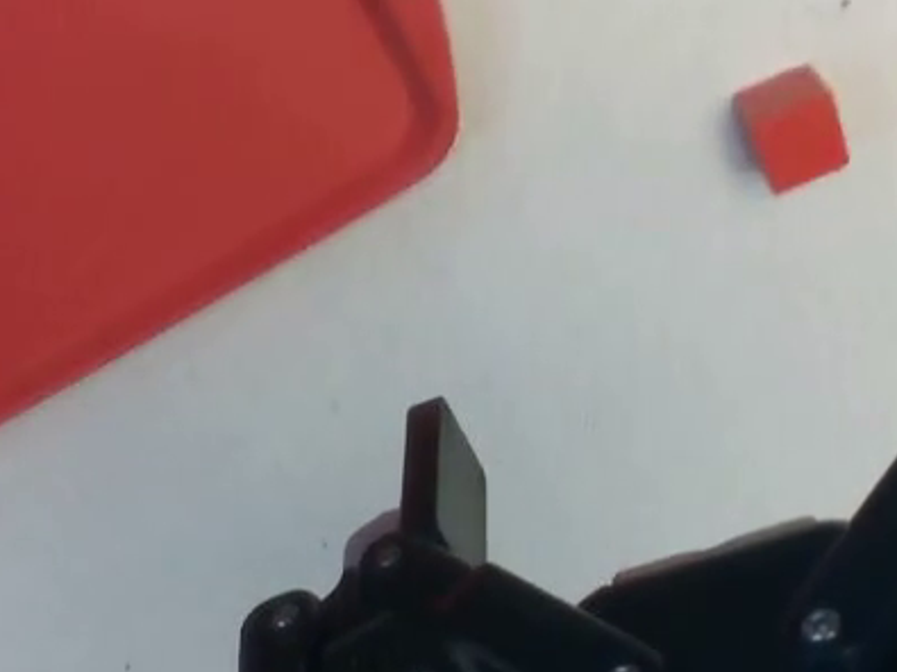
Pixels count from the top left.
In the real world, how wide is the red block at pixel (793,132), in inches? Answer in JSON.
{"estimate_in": 1.2}

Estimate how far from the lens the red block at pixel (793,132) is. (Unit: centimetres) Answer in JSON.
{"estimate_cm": 48.0}

